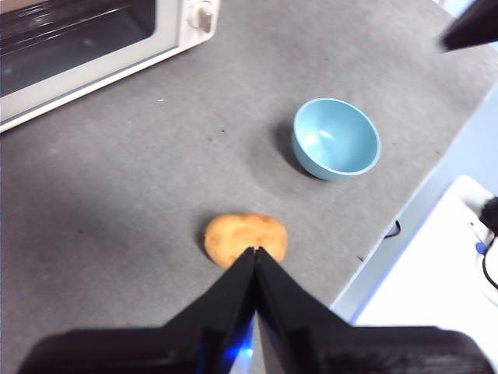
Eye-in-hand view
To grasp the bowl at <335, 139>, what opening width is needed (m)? 0.120 m
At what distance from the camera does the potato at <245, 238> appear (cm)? 37.4 cm
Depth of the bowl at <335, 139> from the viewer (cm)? 52.0 cm
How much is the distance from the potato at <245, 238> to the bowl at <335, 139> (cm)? 23.1 cm
